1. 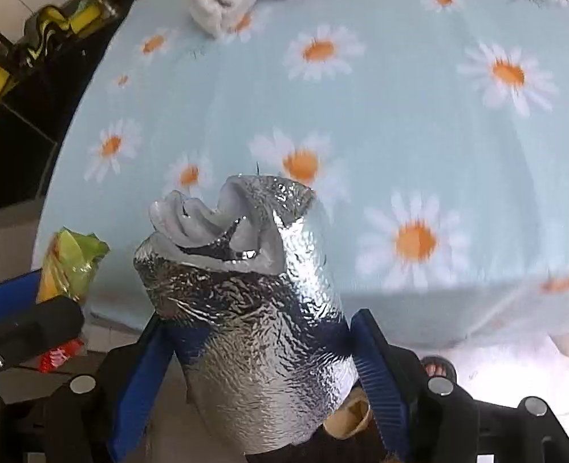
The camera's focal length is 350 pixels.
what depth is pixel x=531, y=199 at Roughly 146 millimeters.
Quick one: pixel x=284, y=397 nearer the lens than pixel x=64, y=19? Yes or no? Yes.
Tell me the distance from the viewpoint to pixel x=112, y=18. Roughly 408 millimeters.
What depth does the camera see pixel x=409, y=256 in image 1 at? Roughly 159 millimeters.
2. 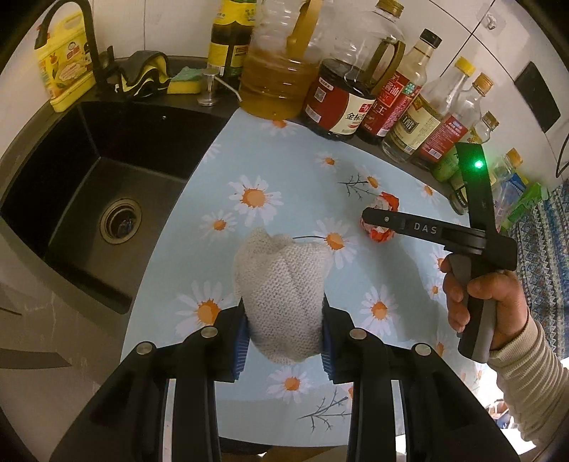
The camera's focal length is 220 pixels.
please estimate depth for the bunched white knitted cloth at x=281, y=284 Roughly 86 millimeters.
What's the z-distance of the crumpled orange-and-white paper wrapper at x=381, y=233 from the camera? Roughly 247 millimeters.
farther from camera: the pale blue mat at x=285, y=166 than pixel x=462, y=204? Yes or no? No.
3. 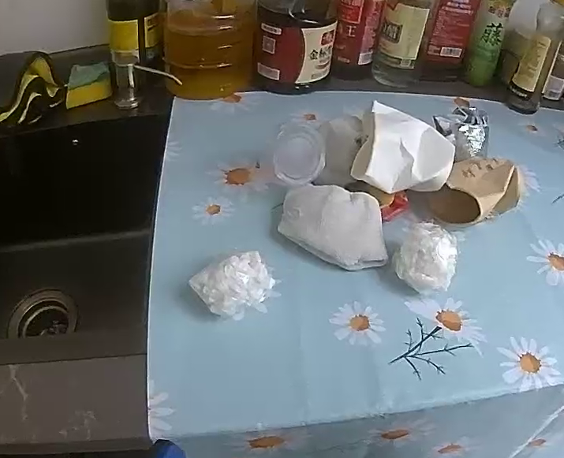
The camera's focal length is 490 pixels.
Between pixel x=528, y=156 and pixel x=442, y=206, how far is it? Roughly 194 millimeters.
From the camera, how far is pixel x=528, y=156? Roughly 551 millimeters.
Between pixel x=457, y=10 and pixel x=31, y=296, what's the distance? Roughly 693 millimeters.
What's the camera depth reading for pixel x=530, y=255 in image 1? Roughly 137 millimeters.
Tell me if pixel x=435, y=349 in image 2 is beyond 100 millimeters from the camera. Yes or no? Yes.
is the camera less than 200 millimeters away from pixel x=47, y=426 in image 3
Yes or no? No.
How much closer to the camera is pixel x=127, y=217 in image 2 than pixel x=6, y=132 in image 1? 143 millimeters.
